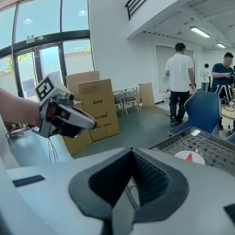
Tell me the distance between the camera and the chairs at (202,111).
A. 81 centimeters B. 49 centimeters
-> A.
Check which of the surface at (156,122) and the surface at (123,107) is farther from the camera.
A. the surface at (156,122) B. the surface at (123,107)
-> B.
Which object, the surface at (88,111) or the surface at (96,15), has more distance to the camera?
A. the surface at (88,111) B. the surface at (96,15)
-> B.
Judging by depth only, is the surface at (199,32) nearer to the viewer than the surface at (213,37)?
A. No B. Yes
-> B.
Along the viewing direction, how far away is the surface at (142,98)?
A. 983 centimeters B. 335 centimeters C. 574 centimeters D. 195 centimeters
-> B.
